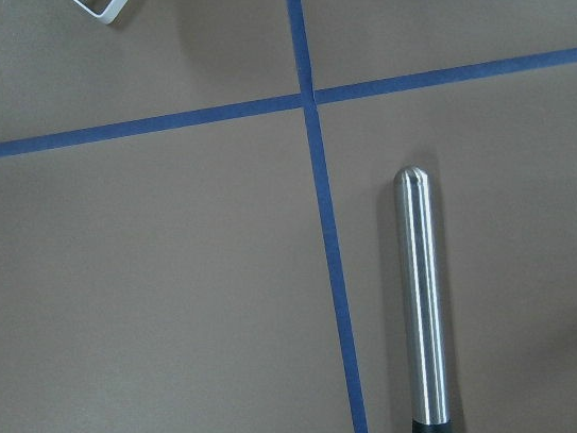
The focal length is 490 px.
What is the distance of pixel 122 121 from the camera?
13.61 inches

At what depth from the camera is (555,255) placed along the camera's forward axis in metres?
0.346

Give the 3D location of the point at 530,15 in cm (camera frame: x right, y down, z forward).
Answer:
(16.5, -13.7, 33.7)

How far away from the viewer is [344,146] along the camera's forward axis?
344 millimetres

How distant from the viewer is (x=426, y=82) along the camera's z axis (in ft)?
1.118

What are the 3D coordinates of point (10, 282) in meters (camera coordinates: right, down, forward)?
(-0.199, 0.047, 0.353)

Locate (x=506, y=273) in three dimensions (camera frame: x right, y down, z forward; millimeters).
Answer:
(154, 41, 347)

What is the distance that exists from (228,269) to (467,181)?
17.8 centimetres

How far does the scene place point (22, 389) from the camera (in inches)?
14.09

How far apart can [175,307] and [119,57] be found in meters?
0.178

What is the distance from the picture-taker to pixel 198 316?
35.3 centimetres

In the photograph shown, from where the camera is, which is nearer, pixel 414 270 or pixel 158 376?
pixel 414 270

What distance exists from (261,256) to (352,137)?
0.105 meters

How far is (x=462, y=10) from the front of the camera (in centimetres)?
33.8

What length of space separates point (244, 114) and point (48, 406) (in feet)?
0.835

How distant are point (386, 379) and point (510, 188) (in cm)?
16.1

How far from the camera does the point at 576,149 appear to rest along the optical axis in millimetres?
342

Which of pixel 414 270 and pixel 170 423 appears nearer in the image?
pixel 414 270

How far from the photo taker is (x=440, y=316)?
33.9cm

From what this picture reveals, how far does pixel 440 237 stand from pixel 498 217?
4.3 cm
